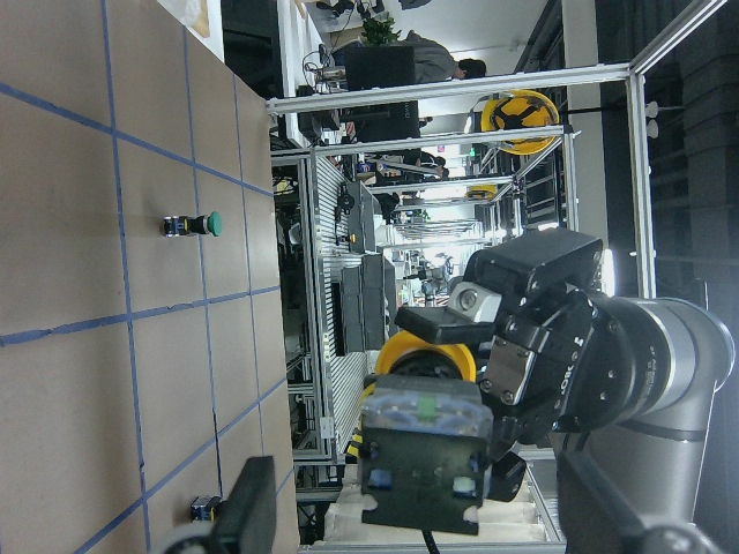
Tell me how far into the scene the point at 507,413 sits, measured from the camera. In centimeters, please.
24.1 cm
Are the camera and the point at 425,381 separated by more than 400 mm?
no
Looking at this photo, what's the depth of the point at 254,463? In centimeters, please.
14.2 cm
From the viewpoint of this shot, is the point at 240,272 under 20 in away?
no
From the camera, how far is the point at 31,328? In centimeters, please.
52.5 cm
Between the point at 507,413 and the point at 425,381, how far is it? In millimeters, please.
50 mm
